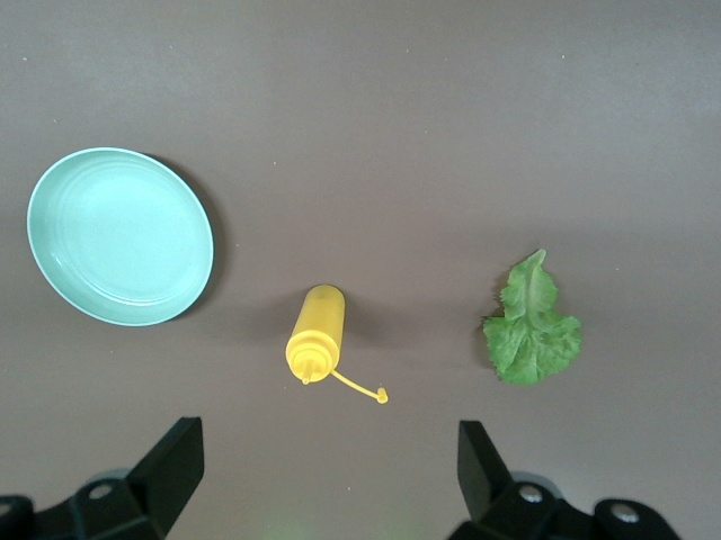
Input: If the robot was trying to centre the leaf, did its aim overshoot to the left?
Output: yes
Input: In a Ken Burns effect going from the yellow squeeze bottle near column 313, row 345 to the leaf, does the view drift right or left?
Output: right
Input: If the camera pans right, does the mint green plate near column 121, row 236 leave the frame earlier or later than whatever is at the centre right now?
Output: earlier
